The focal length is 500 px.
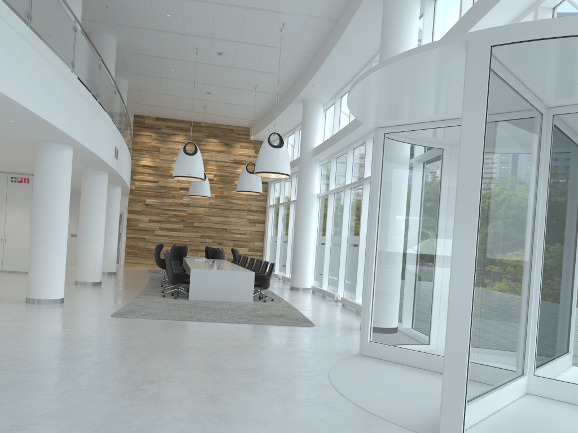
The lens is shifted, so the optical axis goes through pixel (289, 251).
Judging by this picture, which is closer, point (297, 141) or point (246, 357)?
point (246, 357)

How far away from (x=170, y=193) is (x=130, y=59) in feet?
26.2

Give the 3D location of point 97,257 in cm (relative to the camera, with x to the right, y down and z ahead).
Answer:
(-512, 17, 1341)

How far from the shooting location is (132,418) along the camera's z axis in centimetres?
395

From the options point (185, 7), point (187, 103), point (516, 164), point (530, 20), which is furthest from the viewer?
point (187, 103)

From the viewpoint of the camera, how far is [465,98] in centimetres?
387

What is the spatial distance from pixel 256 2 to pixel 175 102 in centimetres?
933

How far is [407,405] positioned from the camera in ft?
15.6

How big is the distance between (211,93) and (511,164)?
15.8 m

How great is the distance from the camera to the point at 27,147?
34.4 ft

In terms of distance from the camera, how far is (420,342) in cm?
635

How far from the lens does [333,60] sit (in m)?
12.6

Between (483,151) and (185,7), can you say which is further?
(185,7)

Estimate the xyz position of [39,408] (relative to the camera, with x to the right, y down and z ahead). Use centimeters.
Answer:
(-200, 127, 402)

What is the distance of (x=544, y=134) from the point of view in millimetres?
3583

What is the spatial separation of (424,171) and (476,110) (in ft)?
8.52

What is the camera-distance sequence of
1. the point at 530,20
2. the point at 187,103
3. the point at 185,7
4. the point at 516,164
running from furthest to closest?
the point at 187,103, the point at 185,7, the point at 530,20, the point at 516,164

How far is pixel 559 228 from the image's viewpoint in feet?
11.6

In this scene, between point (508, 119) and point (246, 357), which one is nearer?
point (508, 119)

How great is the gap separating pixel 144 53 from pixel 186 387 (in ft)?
40.7

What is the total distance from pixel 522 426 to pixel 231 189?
20.2 meters

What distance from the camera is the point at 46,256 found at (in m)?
9.47

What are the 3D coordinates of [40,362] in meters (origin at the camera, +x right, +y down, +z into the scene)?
(-2.68, 1.20, 5.40)
